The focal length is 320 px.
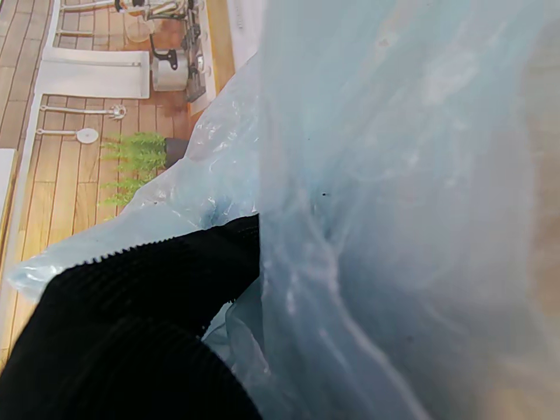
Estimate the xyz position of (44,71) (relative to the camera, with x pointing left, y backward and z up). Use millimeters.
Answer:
(398, -513, 234)

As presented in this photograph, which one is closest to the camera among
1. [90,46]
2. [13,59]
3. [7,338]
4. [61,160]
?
[7,338]

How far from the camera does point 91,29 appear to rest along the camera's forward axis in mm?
581

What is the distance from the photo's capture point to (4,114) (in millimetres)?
458

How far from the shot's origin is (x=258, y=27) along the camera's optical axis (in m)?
0.63

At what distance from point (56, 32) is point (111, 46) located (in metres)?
0.10

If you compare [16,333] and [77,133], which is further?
[77,133]

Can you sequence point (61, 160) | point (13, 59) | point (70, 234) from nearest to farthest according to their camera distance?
point (70, 234), point (61, 160), point (13, 59)

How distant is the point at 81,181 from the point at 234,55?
357 millimetres

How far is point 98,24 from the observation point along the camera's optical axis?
0.59 metres

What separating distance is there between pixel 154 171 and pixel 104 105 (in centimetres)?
15.3

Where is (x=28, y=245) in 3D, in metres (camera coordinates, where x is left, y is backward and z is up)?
(0.326, -0.386, -0.046)

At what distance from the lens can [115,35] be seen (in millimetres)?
585

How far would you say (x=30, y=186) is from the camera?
0.42 m

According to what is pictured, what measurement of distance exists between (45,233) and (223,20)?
0.50m

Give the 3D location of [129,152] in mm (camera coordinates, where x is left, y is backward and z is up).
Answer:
(237, -488, 90)

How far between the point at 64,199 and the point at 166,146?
170mm

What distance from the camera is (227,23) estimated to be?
2.053 feet

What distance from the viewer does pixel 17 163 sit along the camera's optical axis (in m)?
0.43

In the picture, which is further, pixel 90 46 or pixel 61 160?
pixel 90 46

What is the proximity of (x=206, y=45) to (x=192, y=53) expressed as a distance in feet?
0.11

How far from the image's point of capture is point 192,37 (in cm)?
60.0

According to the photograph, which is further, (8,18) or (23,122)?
(8,18)
